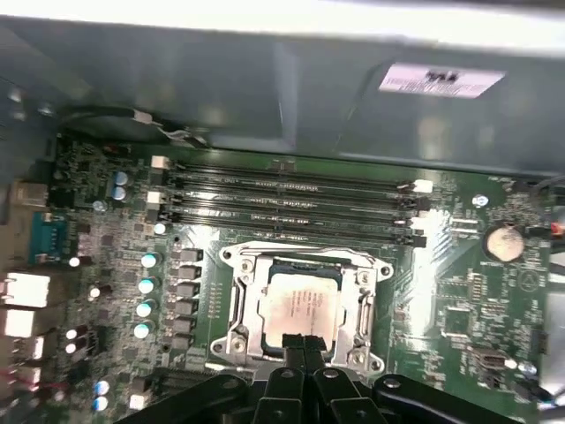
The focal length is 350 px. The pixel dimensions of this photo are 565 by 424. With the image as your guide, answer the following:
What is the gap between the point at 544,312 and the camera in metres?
0.206

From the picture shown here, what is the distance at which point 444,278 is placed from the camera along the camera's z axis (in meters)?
0.208

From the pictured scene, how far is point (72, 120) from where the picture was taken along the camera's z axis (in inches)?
6.49

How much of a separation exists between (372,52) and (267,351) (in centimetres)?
17.1

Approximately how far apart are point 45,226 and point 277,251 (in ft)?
0.463

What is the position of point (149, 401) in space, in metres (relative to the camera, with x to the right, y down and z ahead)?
(-0.076, 0.106, 0.198)

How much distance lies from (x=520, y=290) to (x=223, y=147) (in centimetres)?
19.9

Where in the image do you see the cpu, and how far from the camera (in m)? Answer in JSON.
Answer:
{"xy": [300, 306], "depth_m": 0.203}

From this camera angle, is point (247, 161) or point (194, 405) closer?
point (194, 405)

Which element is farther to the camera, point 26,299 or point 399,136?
point 26,299

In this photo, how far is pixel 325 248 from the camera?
0.209 meters

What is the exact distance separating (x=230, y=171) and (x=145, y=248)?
2.81 inches

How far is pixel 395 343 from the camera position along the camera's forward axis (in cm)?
20.8

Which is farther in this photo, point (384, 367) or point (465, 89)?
point (384, 367)

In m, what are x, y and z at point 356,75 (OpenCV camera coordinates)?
(0.022, -0.042, 0.103)

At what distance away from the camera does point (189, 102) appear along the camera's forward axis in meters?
0.149

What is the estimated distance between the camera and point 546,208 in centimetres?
20.7

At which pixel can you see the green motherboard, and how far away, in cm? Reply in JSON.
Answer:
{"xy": [460, 299], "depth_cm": 20.8}

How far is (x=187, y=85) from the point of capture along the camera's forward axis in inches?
5.07
